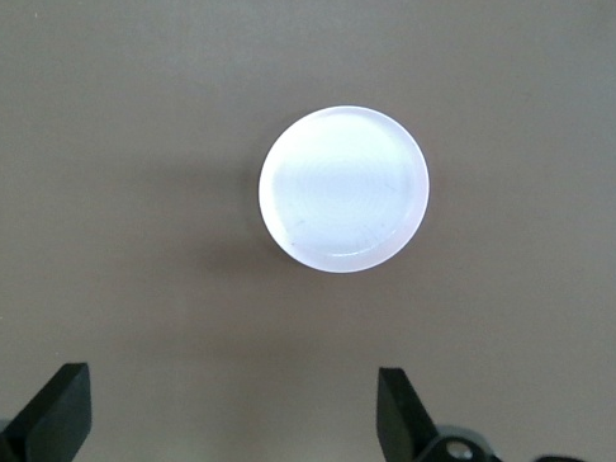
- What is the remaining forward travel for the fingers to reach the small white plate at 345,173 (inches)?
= 15.3
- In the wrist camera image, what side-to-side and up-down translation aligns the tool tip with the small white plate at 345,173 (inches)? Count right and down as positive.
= [+3.8, -1.8]
